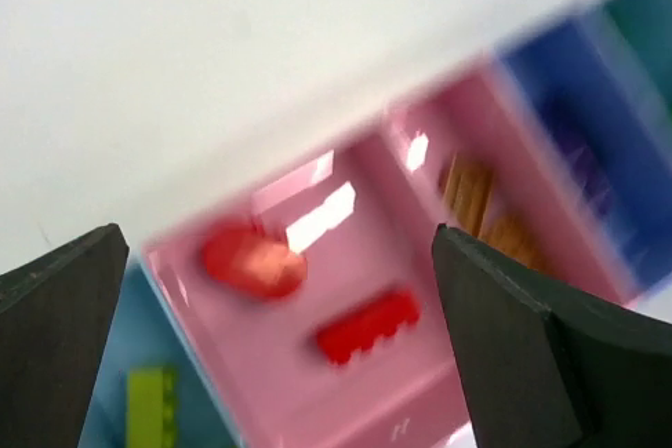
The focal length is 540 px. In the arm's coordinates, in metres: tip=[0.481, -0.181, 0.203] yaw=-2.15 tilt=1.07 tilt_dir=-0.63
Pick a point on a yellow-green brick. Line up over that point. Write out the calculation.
Yellow-green brick: at (149, 386)
Where the gripper would land: (262, 259)
Error right in the picture ≈ -0.061 m
Error up in the picture ≈ -0.069 m
Picture right, in the arm's axes = (cos(yaw), sin(yaw)) = (cos(-2.15), sin(-2.15)) = (-0.547, -0.837)
Picture up, in the arm's axes = (-sin(yaw), cos(yaw)) = (0.837, -0.547)
Move = error right · picture right + error up · picture up = -0.061 · (-0.547, -0.837) + (-0.069) · (0.837, -0.547) = (-0.024, 0.089) m
Target = tip + move = (0.481, -0.181) + (-0.024, 0.089) = (0.457, -0.092) m
Distance to move = √((-0.024)² + 0.089²) = 0.092 m
Already lined up (within 0.02 m)? 0.092 ≥ 0.02, so no
